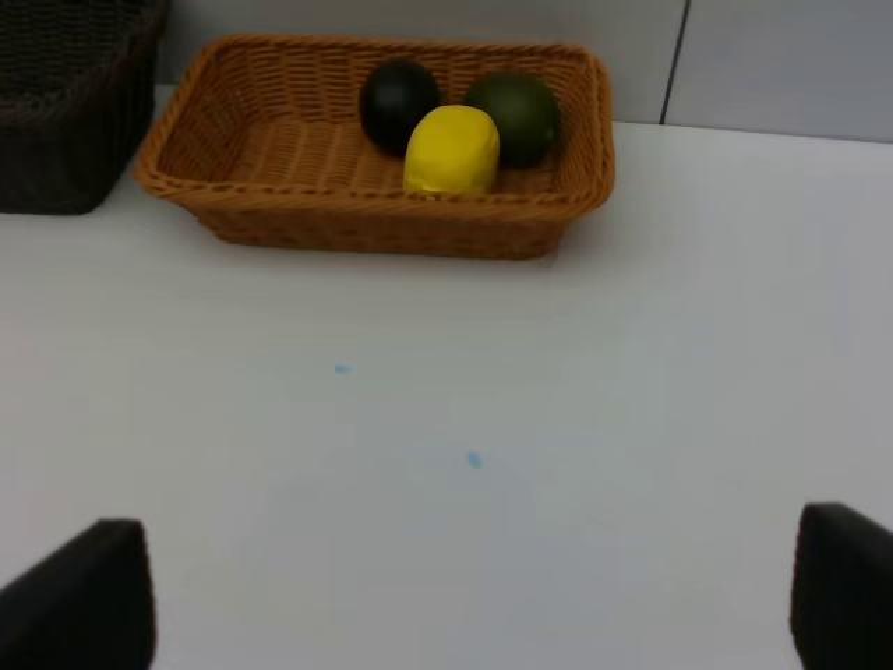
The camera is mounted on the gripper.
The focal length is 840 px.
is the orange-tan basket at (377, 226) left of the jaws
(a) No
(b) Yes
(b) Yes
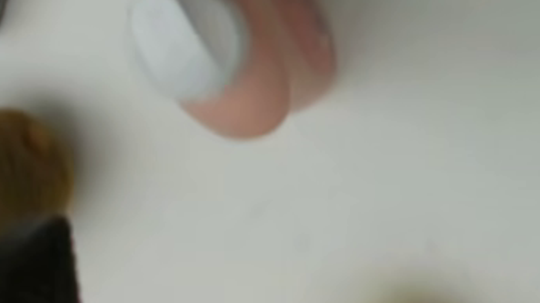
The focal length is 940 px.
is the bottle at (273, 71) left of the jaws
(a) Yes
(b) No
(a) Yes
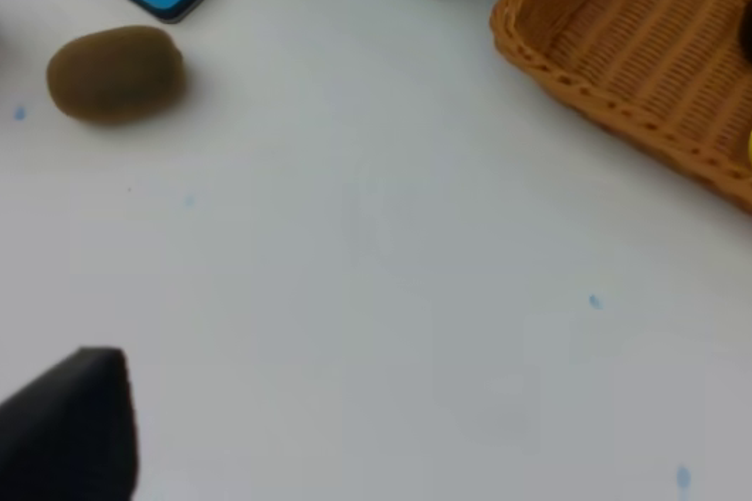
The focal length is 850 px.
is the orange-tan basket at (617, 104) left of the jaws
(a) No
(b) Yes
(a) No
